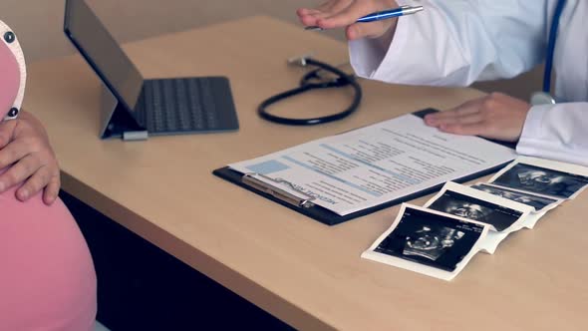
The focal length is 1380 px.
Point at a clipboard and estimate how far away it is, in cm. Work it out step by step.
Pixel: (320, 210)
Edge pixels: (215, 174), (505, 163)
Apparent size = √((505 − 215)² + (174 − 163)²) = 290 px
True size ≈ 31.3 cm
Depth = focal length × true size / apparent size = 1380 × 31.3 / 290 = 148.9 cm
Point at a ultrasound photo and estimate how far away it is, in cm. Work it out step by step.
Pixel: (431, 239)
Edge pixels: (384, 239), (477, 239)
Apparent size = 477 − 384 = 93 px
True size ≈ 9.5 cm
Depth = focal length × true size / apparent size = 1380 × 9.5 / 93 = 141.0 cm
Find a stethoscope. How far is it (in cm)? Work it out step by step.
Pixel: (313, 85)
Edge pixels: (257, 112), (356, 79)
Apparent size = √((356 − 257)² + (112 − 79)²) = 104 px
True size ≈ 13.7 cm
Depth = focal length × true size / apparent size = 1380 × 13.7 / 104 = 181.8 cm
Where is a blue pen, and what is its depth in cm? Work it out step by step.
Pixel: (381, 15)
Edge pixels: (305, 29), (422, 7)
Apparent size = √((422 − 305)² + (29 − 7)²) = 119 px
True size ≈ 14.2 cm
Depth = focal length × true size / apparent size = 1380 × 14.2 / 119 = 164.7 cm
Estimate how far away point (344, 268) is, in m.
1.361
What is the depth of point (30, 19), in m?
2.322
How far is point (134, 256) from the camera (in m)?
1.661
